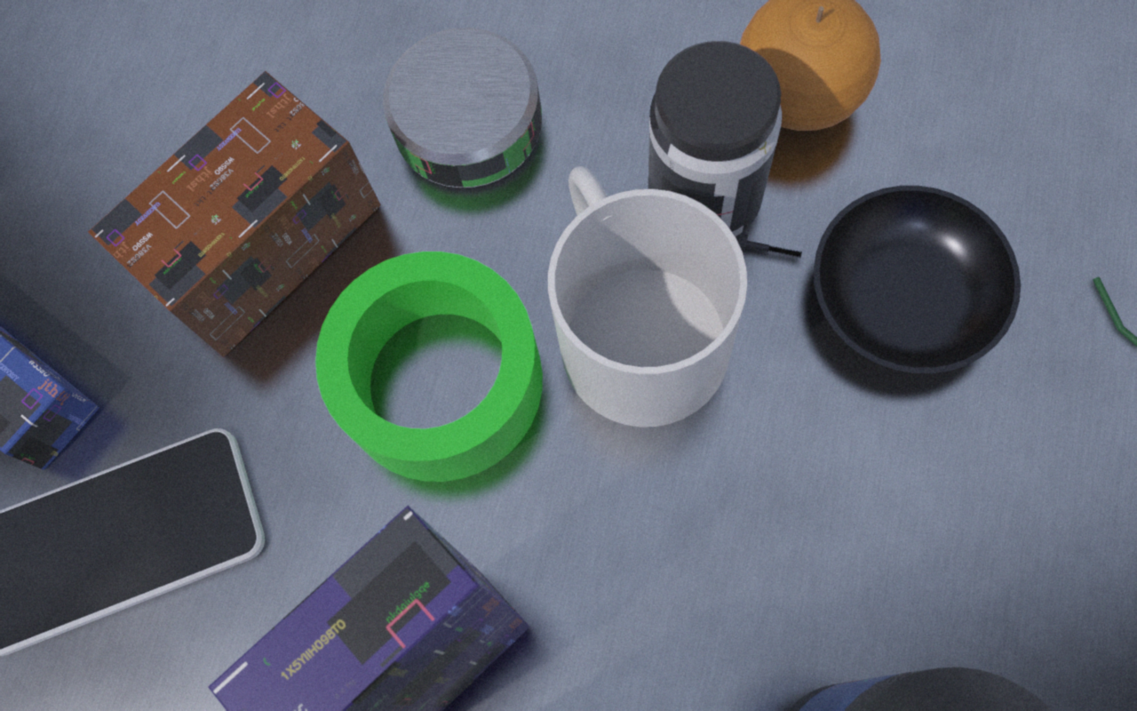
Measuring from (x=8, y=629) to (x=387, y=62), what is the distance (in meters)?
0.365

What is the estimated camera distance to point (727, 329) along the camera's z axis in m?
0.480

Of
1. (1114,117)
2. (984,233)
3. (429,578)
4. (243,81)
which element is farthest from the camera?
(243,81)

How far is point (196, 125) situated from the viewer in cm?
63.5

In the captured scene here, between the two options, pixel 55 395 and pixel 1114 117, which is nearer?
pixel 55 395

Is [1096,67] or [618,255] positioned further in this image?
[1096,67]

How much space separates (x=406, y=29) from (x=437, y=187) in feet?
0.348

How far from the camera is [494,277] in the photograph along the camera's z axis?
0.542 metres

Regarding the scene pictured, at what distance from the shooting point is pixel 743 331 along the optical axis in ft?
1.890

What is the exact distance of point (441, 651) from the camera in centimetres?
40.4

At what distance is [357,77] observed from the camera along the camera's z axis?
639 mm

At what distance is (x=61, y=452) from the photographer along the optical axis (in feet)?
1.895

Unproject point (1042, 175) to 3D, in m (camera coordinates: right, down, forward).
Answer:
(0.257, -0.098, 0.594)

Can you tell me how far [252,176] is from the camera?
0.540m

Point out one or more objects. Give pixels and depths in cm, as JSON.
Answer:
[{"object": "mug", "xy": [645, 301], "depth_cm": 58.0}, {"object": "box", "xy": [241, 213], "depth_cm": 53.4}]

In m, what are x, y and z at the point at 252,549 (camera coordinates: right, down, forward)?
(-0.158, 0.097, 0.547)

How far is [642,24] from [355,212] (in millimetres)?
201

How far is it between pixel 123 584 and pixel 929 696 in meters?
0.396
